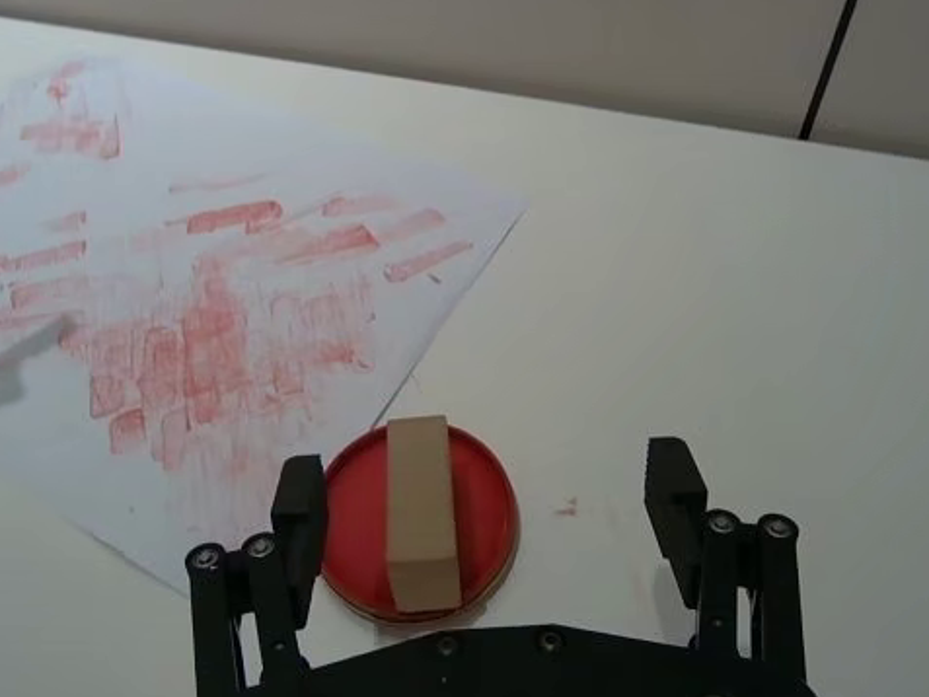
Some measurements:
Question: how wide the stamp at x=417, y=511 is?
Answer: It's about 1.8 centimeters across.

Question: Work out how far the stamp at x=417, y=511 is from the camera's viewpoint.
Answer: Around 20.2 centimeters.

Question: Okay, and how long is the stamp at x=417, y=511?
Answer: It measures roughly 5.3 centimeters.

